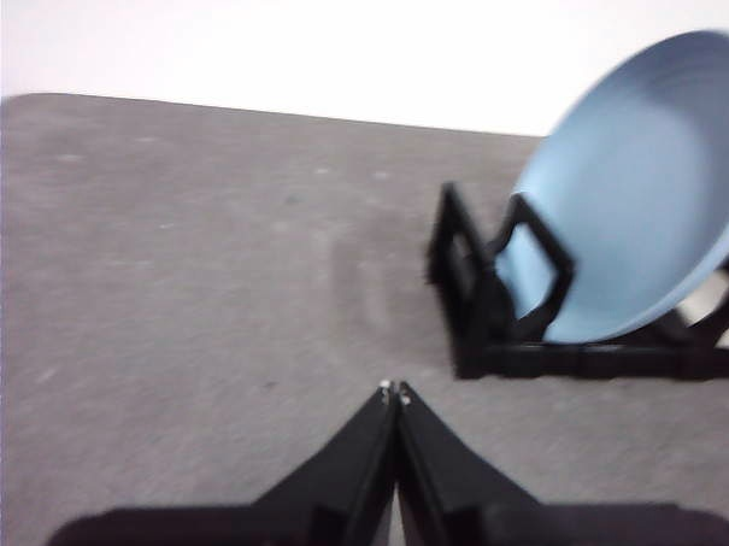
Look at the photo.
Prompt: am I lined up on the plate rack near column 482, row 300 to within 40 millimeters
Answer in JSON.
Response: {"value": false}

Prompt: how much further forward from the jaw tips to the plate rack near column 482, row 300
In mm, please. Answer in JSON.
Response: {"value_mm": 176}

